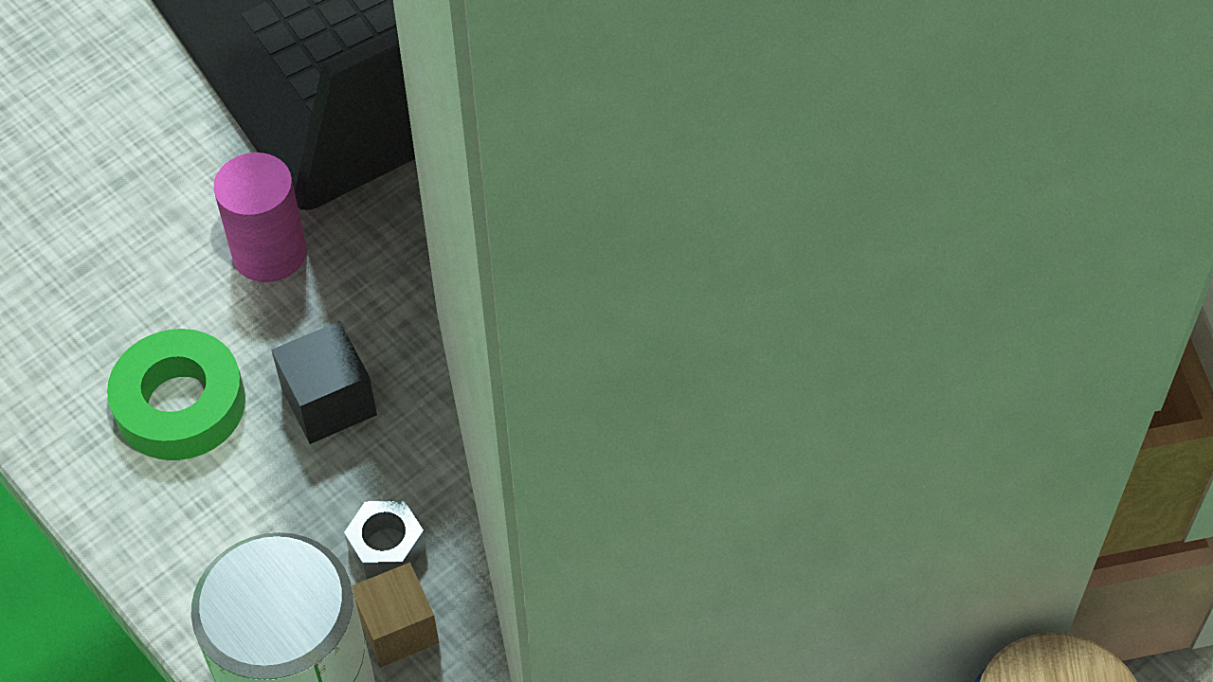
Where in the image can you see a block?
(395, 615)

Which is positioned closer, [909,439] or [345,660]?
[909,439]

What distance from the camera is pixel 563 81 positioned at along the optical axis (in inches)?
21.08

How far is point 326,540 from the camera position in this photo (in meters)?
1.026

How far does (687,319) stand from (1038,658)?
0.309 meters

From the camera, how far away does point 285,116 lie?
1152 millimetres

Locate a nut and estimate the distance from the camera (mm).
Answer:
(381, 520), 1021 mm

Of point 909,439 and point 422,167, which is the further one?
point 422,167

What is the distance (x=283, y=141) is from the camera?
114.3 centimetres

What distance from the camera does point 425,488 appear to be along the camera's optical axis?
1.041 metres

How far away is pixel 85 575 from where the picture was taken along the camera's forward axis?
1023mm

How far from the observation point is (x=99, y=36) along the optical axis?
47.26 inches

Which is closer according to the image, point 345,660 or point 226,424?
point 345,660

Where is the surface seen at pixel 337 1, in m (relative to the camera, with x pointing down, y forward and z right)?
(-0.189, 1.195, -0.149)

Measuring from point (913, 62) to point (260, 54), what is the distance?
67.9 centimetres

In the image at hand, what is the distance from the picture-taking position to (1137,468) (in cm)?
81.6

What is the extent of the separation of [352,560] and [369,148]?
20.9 centimetres

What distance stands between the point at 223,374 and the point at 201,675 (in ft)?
0.502

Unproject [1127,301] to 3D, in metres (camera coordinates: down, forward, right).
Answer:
(-0.013, 0.683, 0.165)
